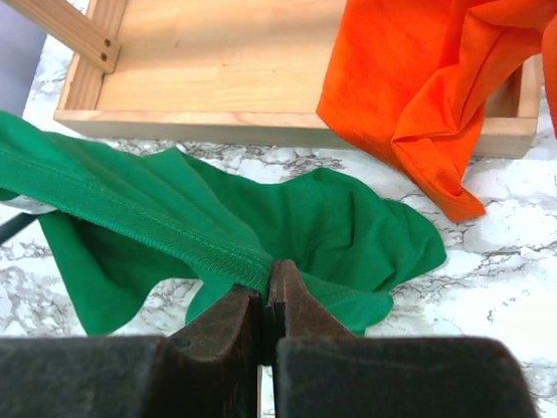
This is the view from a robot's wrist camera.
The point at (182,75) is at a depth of 536 millimetres.
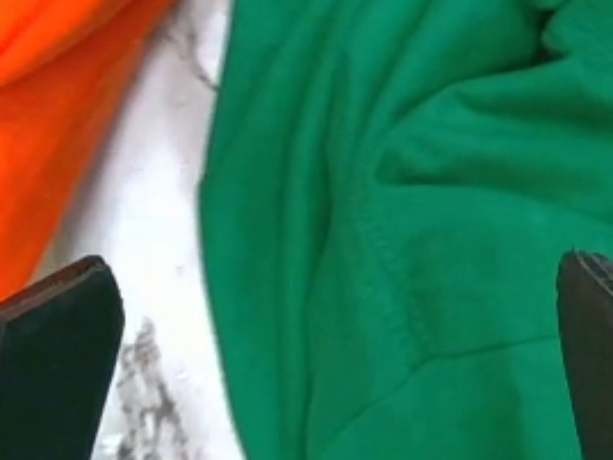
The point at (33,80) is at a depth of 221 millimetres.
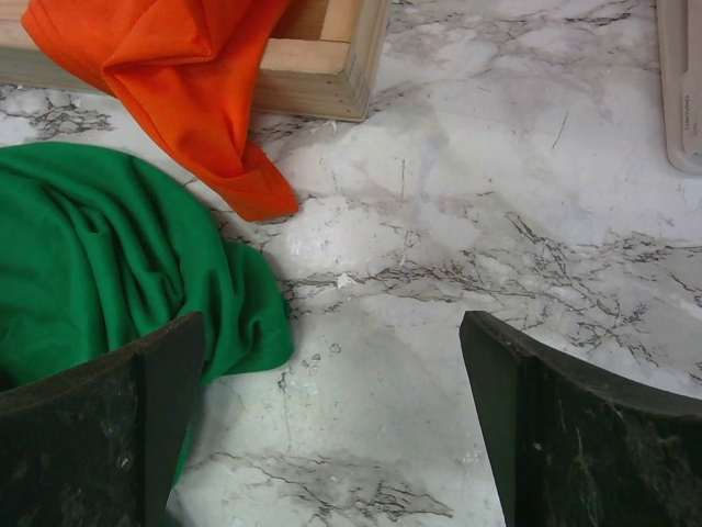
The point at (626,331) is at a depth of 206 millimetres.
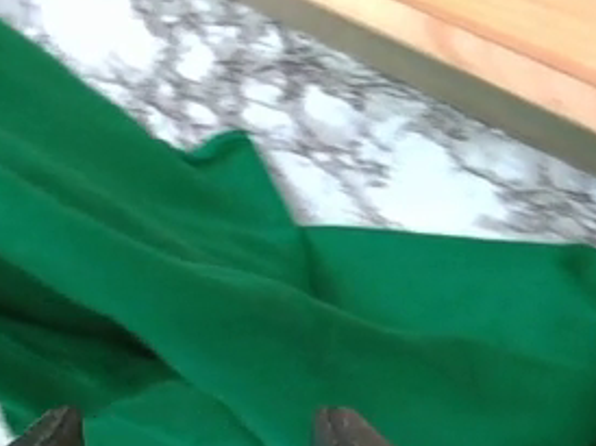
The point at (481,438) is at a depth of 286 millimetres.
